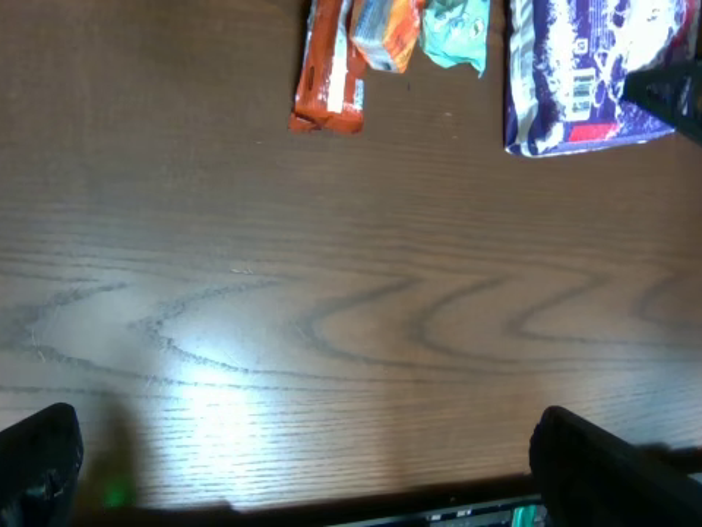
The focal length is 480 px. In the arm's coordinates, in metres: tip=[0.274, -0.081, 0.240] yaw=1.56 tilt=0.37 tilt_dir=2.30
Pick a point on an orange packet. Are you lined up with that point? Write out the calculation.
Orange packet: pixel (331, 88)
Going straight down, the gripper lands at: (201, 238)
Offset right in the picture ≈ 0.083 m
Offset up in the picture ≈ 0.100 m
Picture right, in the arm's axes = (cos(yaw), sin(yaw)) = (cos(1.56), sin(1.56)) = (0.011, 1.000)
Picture up, in the arm's axes = (-sin(yaw), cos(yaw)) = (-1.000, 0.011)
Move = offset right × picture right + offset up × picture up = 0.083 × (0.011, 1.000) + 0.100 × (-1.000, 0.011) = (-0.099, 0.084) m
Goal = tip + move = (0.274, -0.081) + (-0.099, 0.084) = (0.175, 0.003) m
Distance to move = √((-0.099)² + 0.084²) = 0.130 m
Lined up (within 0.02 m)? 0.130 ≥ 0.02, so no
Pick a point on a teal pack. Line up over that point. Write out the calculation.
Teal pack: pixel (454, 34)
Going straight down, the gripper lands at: (201, 238)
Offset right in the picture ≈ 0.157 m
Offset up in the picture ≈ 0.135 m
Picture right, in the arm's axes = (cos(yaw), sin(yaw)) = (cos(1.56), sin(1.56)) = (0.011, 1.000)
Picture up, in the arm's axes = (-sin(yaw), cos(yaw)) = (-1.000, 0.011)
Move = offset right × picture right + offset up × picture up = 0.157 × (0.011, 1.000) + 0.135 × (-1.000, 0.011) = (-0.133, 0.158) m
Goal = tip + move = (0.274, -0.081) + (-0.133, 0.158) = (0.141, 0.077) m
Distance to move = √((-0.133)² + 0.158²) = 0.207 m
Lined up already (within 0.02 m)? 0.207 ≥ 0.02, so no
